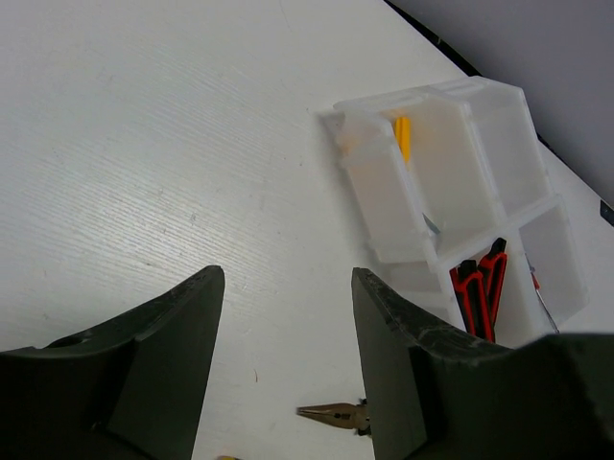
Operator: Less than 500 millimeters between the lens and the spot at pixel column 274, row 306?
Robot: Yes
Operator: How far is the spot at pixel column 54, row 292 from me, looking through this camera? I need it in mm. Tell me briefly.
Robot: That's 260 millimeters.
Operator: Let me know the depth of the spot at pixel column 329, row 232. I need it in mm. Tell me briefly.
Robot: Looks like 380 millimeters.
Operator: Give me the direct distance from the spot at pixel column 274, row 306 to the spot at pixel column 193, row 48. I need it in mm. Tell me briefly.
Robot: Looks like 242 millimeters.
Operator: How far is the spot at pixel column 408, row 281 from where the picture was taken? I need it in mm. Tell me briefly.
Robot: The spot at pixel column 408, row 281 sits about 372 millimeters away.
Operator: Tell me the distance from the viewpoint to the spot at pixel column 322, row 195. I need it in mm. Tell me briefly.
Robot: Depth: 381 millimeters.
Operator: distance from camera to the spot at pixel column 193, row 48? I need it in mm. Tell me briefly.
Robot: Roughly 334 millimeters.
